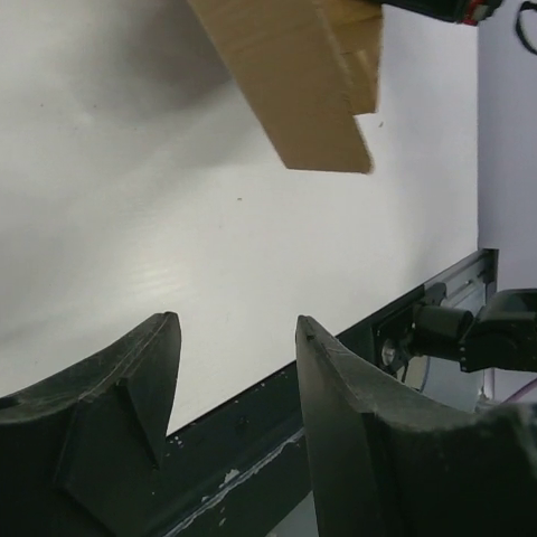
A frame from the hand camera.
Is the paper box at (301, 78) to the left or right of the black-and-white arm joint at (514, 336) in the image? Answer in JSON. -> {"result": "left"}
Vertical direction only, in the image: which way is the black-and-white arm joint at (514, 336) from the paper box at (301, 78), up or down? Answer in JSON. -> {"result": "down"}
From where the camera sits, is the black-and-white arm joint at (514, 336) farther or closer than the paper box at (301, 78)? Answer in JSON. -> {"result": "farther"}
